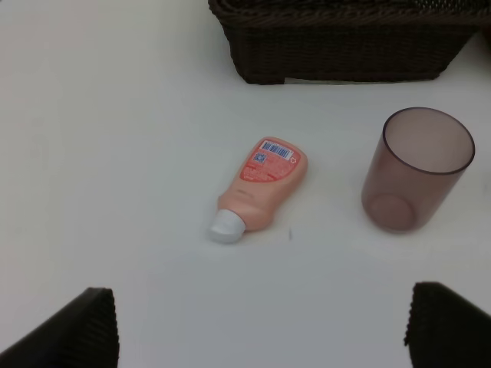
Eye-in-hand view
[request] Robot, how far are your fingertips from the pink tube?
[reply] 11.5 inches
